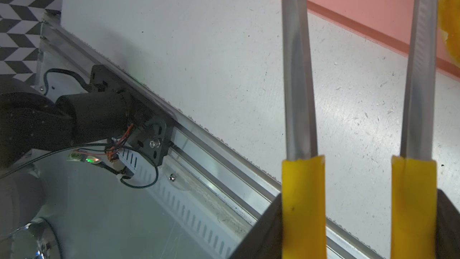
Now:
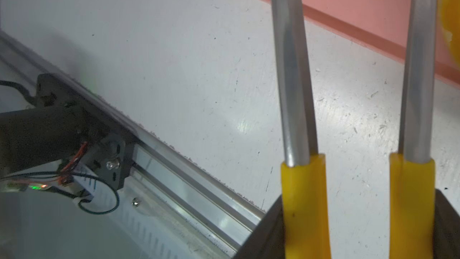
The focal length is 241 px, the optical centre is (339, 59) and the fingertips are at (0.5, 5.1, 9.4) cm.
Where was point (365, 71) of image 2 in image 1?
[376, 64]
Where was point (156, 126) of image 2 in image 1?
[193, 111]
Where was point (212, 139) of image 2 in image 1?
[242, 122]
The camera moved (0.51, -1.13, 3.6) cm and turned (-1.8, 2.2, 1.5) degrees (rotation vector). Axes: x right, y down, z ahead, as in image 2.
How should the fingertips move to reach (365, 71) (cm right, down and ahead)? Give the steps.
Match in image 1: (376, 64)
Lens distortion: small
Without the rotation = (376, 64) rotated by (1.8, -2.2, -1.5) degrees = (367, 56)
Parallax in y = 56 - 71 = -15 px
Pixels from centre = 56 - 59 = -3 px
Depth = (focal length × move down - pixels from centre × move ahead) / parallax = (241 × (-1.13) - (-3) × 3.6) / (-15) = (-272.33 - (-10.8)) / (-15) = -261.53 / (-15) = 17.4 cm
Right of the camera = (x - centre x) × depth / focal length = (365 - 339) × 17.4 / 241 = 1.9 cm
Down from the camera = (y - centre y) × depth / focal length = (71 - 59) × 17.4 / 241 = 0.9 cm
Offset = (right, down, depth) - fingertips = (1.9, 0.9, 17.4) - (0.5, 5.1, 9.4) = (1.4, -4.2, 8.0) cm
Is that point where the fingertips would close? no
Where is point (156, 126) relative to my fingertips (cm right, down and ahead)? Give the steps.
Match in image 1: (193, 111)
Lens distortion: small
Without the rotation = (193, 111) rotated by (1.8, -2.2, -1.5) degrees = (182, 108)
Parallax in x = 182 - 156 = 26 px
Pixels from centre = 182 - 339 = -157 px
Depth = (focal length × move right - pixels from centre × move ahead) / parallax = (241 × 0.51 - (-157) × 3.6) / 26 = (122.91 - (-565.2)) / 26 = 688.11 / 26 = 26.5 cm
Right of the camera ≈ -20.2 cm
Down from the camera ≈ 6.8 cm
Offset = (right, down, depth) - fingertips = (-20.2, 6.8, 26.5) - (0.5, 5.1, 9.4) = (-20.7, 1.7, 17.1) cm
Is that point where the fingertips would close? no
